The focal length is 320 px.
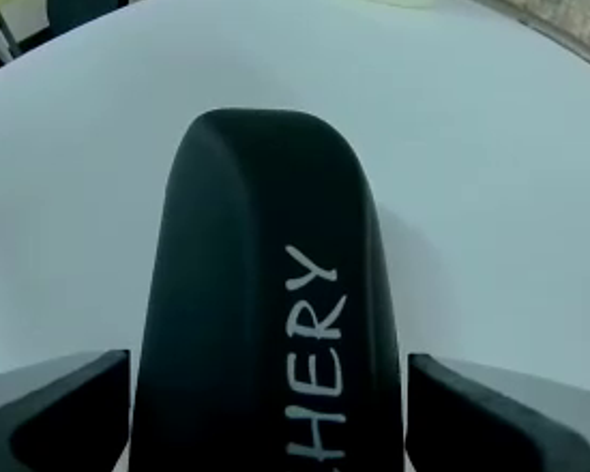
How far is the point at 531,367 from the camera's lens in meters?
0.125

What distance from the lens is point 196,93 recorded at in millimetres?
198

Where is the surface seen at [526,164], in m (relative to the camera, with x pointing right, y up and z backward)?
(0.148, 0.042, -0.183)

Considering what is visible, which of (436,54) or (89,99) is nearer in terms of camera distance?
(89,99)

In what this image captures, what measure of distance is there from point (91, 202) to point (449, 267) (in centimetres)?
18.4

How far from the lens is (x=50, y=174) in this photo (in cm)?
15.9

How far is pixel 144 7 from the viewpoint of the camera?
26.7 centimetres

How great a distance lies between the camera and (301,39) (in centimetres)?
23.6

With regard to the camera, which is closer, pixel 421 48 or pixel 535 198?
pixel 535 198

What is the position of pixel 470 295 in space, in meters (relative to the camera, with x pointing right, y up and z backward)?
(0.080, -0.028, -0.141)

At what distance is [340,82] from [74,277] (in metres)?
0.202

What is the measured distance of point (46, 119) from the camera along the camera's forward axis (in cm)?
18.3

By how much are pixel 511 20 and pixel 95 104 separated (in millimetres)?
424

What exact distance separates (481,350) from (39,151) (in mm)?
268

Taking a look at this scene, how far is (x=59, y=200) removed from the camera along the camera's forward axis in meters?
0.151

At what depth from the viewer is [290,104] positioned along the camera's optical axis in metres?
0.196

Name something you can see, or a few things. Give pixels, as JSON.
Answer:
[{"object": "black oblong case", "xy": [267, 382]}]
